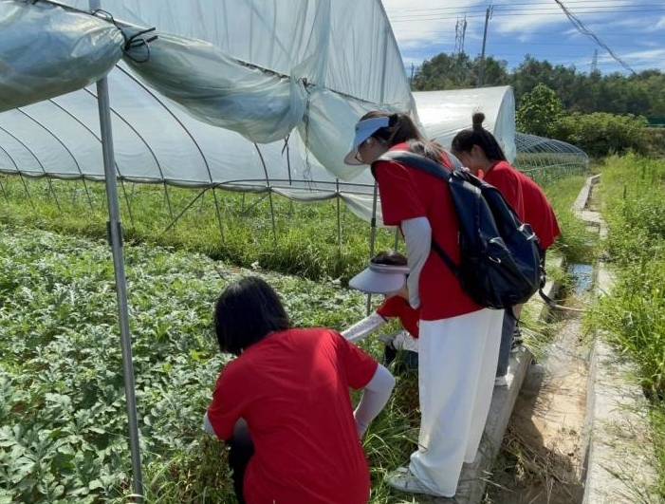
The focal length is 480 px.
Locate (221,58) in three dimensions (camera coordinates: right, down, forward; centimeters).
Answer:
(-49, -85, 212)

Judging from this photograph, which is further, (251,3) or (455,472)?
(251,3)

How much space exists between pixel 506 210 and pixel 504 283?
30 centimetres

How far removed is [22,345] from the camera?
10.2 ft

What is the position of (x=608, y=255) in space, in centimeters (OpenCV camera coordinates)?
(373, 5, 648)

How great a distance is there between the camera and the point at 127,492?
196 cm

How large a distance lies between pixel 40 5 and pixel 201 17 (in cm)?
101

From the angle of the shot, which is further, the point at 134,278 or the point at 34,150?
the point at 34,150

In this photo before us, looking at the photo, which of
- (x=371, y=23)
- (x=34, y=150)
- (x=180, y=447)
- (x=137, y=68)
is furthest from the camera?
(x=34, y=150)

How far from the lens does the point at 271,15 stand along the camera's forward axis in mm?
2711

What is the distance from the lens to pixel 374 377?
169cm

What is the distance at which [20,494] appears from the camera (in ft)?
6.23

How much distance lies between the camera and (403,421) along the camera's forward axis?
8.50ft

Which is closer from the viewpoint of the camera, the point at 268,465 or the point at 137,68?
the point at 268,465

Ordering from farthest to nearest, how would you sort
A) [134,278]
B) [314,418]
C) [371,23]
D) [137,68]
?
[134,278], [371,23], [137,68], [314,418]

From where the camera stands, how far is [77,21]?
1531 millimetres

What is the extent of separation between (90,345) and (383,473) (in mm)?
2089

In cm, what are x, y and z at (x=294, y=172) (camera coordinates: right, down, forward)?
(-55, -116, 700)

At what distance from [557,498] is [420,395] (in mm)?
1275

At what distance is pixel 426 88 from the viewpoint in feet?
155

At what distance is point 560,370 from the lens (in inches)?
161

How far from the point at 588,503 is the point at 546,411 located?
144 centimetres

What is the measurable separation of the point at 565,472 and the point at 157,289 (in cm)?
348
